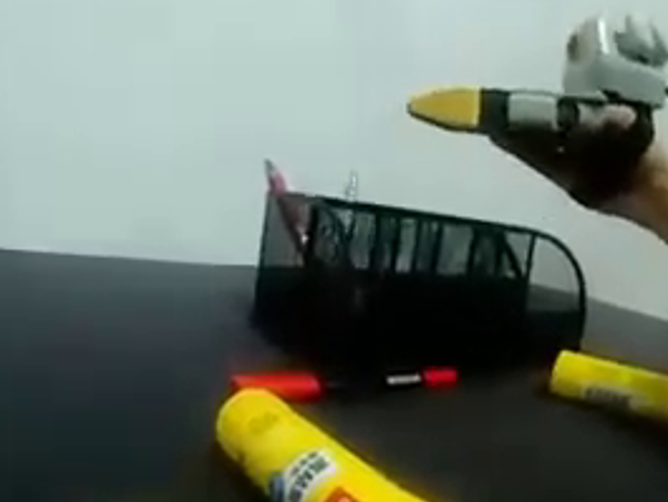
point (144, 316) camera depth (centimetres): 37.5
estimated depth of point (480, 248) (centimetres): 42.5
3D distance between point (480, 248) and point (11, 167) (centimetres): 53.0
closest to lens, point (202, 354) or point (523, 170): point (202, 354)
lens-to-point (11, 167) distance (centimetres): 54.6
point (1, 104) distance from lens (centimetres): 52.6
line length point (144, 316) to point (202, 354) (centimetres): 9.3
